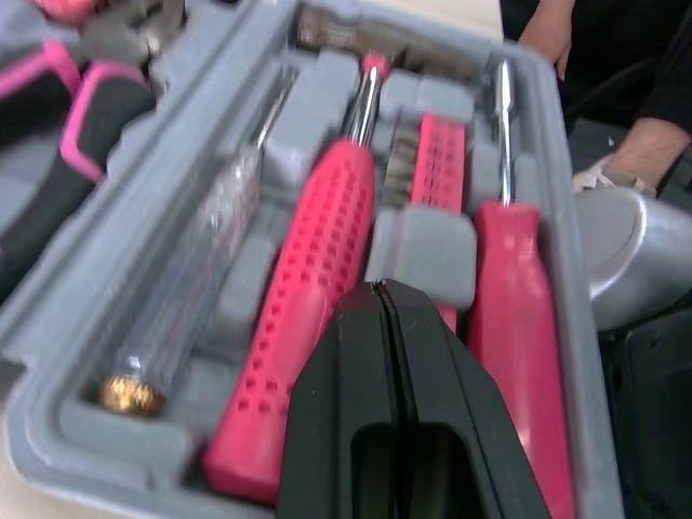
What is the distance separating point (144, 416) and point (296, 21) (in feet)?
0.52

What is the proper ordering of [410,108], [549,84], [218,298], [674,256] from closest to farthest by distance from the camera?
[218,298], [410,108], [549,84], [674,256]

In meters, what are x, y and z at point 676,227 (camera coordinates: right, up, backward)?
(0.195, 0.019, -0.244)

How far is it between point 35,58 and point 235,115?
0.06 meters

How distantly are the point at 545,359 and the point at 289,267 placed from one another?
67 mm

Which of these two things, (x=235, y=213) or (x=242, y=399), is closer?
(x=242, y=399)

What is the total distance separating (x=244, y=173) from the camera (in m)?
0.12

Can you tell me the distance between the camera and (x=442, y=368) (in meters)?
0.06

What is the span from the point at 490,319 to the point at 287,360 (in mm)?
52

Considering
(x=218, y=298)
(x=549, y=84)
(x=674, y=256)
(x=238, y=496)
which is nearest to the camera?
(x=238, y=496)

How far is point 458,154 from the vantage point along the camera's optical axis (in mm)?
143

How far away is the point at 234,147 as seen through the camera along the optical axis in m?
0.13

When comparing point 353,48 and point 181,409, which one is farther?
point 353,48

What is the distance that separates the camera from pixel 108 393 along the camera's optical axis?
0.278ft

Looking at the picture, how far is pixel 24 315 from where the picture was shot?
89 mm

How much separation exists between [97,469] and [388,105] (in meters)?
0.14

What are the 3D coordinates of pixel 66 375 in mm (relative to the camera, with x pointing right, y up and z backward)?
(-54, -23, -82)

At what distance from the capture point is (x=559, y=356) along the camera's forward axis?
0.11m

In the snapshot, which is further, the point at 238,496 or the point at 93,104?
the point at 93,104

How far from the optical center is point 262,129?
137mm

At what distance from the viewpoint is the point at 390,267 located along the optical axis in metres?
0.11

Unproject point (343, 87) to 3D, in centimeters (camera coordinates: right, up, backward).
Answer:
(0.0, 6.3, -15.5)
